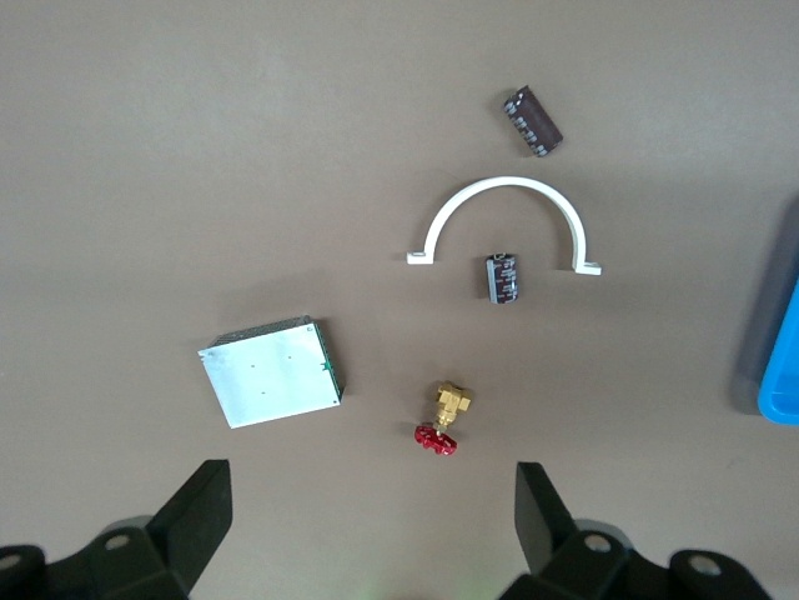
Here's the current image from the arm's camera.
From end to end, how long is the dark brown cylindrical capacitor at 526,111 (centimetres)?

Approximately 6.1 cm.

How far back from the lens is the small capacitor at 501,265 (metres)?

Approximately 0.492 m.

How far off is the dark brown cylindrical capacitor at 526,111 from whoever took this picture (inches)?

Approximately 17.6 in.

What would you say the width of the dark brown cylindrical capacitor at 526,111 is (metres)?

Approximately 0.029 m.

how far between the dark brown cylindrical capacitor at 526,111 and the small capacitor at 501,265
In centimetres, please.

Approximately 14.7 cm.

